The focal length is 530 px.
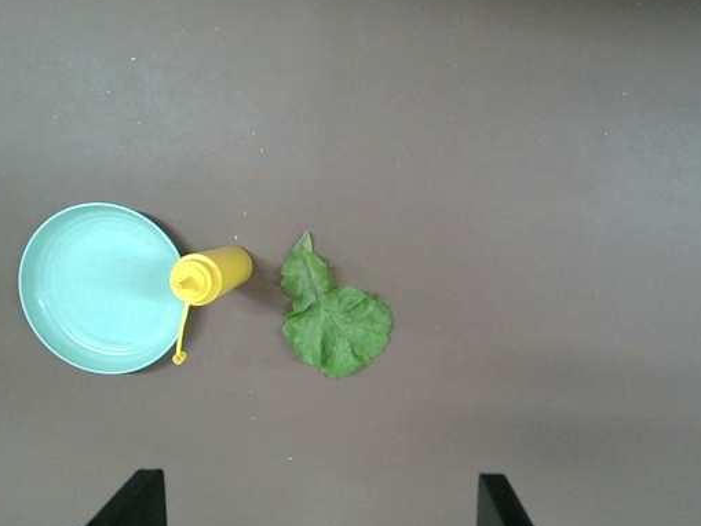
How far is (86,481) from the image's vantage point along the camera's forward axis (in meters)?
0.67

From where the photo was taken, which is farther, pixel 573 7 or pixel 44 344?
pixel 44 344

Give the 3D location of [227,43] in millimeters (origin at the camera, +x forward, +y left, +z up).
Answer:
(602, 135, 242)

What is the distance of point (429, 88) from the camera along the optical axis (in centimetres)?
59.6

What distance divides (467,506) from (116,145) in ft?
1.97

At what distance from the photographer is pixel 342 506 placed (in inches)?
25.65

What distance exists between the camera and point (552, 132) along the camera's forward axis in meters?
0.59

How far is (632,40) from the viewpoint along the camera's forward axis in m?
0.58

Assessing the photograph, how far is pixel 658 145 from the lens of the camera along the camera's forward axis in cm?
58.9

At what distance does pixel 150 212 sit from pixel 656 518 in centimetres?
71.6

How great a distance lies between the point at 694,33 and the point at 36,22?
0.72 metres

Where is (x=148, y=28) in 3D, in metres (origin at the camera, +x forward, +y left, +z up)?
(0.605, 0.224, 0.259)

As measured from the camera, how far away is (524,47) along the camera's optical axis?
1.925 ft

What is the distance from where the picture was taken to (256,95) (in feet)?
1.99

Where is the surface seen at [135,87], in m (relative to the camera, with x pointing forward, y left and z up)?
(0.613, 0.241, 0.197)

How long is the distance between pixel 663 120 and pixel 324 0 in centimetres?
39.5

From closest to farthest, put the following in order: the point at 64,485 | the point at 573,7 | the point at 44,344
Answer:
the point at 573,7, the point at 44,344, the point at 64,485

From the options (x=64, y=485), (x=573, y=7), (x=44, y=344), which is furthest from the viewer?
(x=64, y=485)

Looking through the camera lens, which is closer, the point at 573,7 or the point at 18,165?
the point at 573,7

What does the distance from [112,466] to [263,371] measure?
234 millimetres

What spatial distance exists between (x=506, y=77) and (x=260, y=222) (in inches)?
12.47

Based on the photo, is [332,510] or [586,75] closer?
[586,75]

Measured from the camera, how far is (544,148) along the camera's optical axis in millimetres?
596
